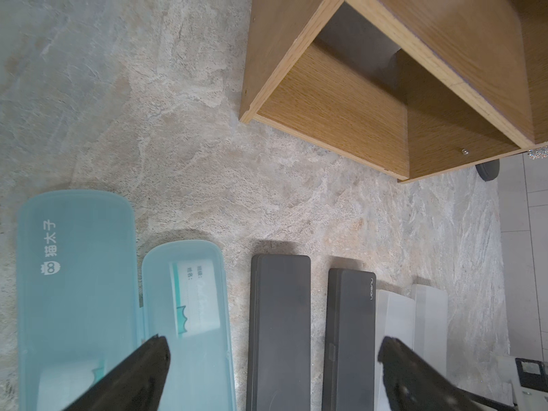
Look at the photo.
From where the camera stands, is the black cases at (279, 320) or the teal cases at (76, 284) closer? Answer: teal cases
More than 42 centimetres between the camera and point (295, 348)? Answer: No.
